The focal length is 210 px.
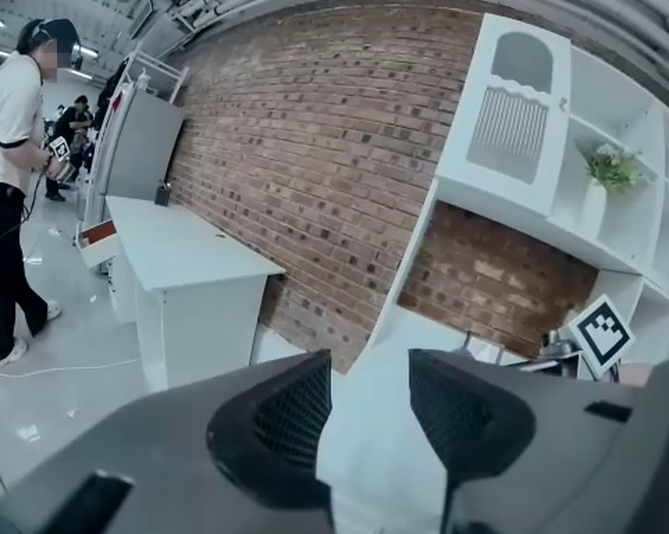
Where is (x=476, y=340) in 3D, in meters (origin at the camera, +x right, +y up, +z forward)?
(0.508, -0.282, 0.652)

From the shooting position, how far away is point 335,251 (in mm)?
968

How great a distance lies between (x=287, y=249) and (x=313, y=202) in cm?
28.0

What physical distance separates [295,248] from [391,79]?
0.96 metres

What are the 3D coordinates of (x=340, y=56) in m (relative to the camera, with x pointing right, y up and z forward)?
(-0.016, 1.171, 0.856)

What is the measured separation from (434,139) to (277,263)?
967mm

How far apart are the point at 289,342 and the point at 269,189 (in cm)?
84.6

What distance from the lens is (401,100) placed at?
2.458 ft

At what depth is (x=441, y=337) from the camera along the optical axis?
2.337 ft

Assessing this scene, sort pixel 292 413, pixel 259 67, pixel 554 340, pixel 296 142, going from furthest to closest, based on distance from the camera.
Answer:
pixel 259 67 > pixel 296 142 > pixel 554 340 > pixel 292 413

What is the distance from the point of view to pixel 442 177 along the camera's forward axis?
446 millimetres

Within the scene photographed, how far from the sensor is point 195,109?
4.956 feet

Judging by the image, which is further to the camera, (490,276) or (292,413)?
(490,276)

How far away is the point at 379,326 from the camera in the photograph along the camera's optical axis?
0.58 metres

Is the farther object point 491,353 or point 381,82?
point 381,82

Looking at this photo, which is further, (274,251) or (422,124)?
(274,251)

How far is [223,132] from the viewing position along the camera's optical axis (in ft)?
4.27

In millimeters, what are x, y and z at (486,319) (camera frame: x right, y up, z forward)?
(593, -223, 703)

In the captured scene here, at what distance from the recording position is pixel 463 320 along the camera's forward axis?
29.32 inches

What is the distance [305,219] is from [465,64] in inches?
42.63

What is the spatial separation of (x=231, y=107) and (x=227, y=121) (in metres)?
0.12

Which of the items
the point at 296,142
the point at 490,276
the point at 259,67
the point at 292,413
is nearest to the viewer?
the point at 292,413

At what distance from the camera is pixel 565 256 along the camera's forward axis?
527 millimetres
